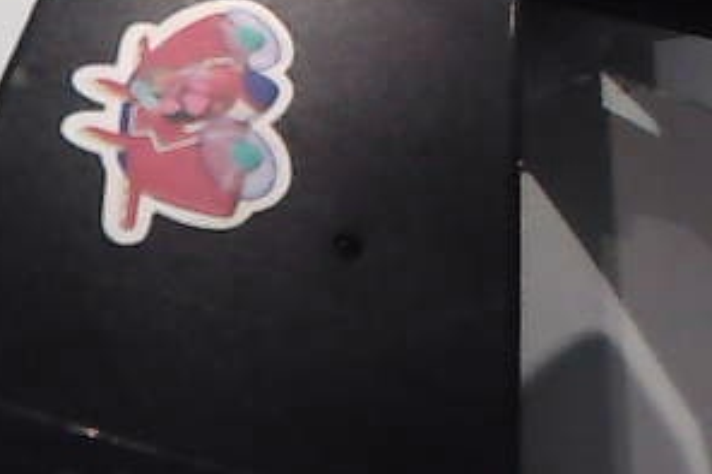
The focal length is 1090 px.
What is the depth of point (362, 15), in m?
0.182
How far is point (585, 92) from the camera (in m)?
0.225
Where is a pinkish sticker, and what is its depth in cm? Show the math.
Pixel: (193, 97)
Opposite edges: (67, 139), (288, 103)
Span in pixels = sqrt((288 - 67)**2 + (139 - 103)**2) = 224 px
Real span ~ 3.4 cm
Distance = focal length * real span / span in pixels = 1090 * 3.4 / 224 = 16.5 cm
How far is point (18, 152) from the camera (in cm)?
15.0
